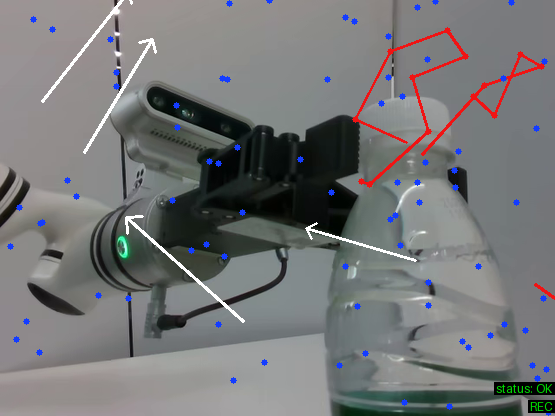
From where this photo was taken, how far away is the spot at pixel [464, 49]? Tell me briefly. 66 centimetres or so.
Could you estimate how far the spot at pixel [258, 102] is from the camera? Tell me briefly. It's 76 centimetres away.
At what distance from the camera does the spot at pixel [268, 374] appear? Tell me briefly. About 65 centimetres.
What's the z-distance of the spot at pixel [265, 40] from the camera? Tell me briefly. It's 75 centimetres away.
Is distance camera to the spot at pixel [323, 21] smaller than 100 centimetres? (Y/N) Y
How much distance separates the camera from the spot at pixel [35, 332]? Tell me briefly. That's 69 centimetres.
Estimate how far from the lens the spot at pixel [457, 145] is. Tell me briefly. Around 68 centimetres.
